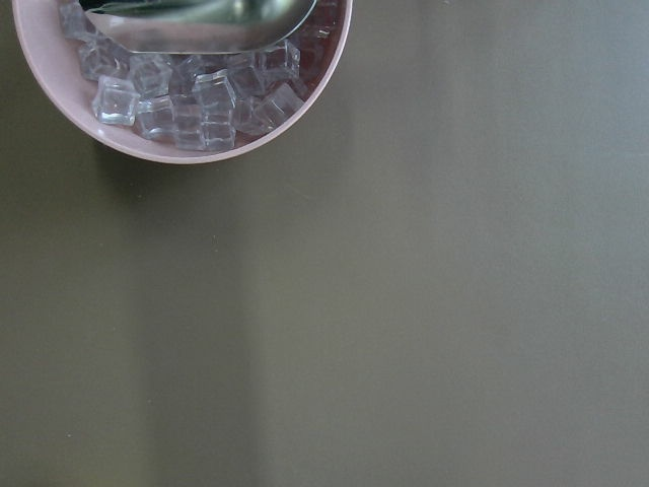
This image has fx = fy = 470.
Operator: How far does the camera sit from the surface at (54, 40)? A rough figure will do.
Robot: 12 inches
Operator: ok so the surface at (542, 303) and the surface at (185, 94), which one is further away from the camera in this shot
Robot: the surface at (542, 303)
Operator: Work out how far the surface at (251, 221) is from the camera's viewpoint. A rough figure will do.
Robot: 15 inches
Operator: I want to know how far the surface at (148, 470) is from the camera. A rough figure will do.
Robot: 15 inches
